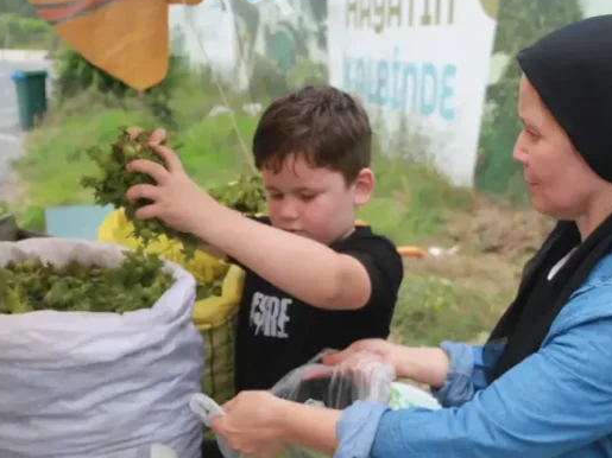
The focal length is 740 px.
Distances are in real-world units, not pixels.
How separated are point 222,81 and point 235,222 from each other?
227 cm

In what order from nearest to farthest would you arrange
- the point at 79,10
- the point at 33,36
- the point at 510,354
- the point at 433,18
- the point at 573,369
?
1. the point at 573,369
2. the point at 510,354
3. the point at 79,10
4. the point at 33,36
5. the point at 433,18

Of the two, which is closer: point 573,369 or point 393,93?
point 573,369

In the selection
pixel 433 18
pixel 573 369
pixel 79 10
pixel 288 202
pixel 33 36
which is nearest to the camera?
pixel 573 369

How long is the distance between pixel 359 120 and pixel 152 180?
449mm

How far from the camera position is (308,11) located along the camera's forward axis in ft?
10.5

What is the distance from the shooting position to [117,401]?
1.26 m

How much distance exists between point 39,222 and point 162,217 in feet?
6.61

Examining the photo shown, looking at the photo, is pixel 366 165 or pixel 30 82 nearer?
pixel 366 165

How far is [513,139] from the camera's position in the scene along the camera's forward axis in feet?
9.73

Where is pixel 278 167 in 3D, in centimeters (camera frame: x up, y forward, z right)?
(11, 133, -5)

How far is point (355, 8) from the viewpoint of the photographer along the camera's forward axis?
10.3 feet

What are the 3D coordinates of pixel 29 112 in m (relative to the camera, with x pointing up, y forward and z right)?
(0.46, 2.88, -1.08)

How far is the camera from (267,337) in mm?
1440

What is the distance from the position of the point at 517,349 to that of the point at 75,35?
1.20 metres

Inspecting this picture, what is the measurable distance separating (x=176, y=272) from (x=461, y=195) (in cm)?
195

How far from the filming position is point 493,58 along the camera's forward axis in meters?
2.90

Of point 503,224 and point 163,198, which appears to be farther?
point 503,224

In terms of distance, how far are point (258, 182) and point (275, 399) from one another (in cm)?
93

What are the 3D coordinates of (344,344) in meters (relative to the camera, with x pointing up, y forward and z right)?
(-0.22, 1.41, 0.07)

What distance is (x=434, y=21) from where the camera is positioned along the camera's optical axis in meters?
2.94

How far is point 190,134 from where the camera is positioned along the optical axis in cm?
321

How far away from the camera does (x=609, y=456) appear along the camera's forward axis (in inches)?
36.5
